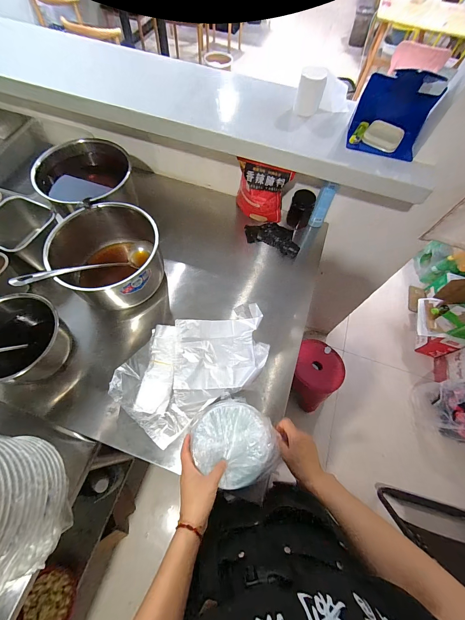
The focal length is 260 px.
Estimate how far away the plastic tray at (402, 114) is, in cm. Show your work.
Opposite edges: (416, 69), (374, 155)
True size ≈ 21.7 cm
Size in pixels = √((416 - 374)² + (155 - 69)²) = 96 px
Distance from the camera = focal length · true size / size in pixels = 260 · 21.7 / 96 = 58.8 cm
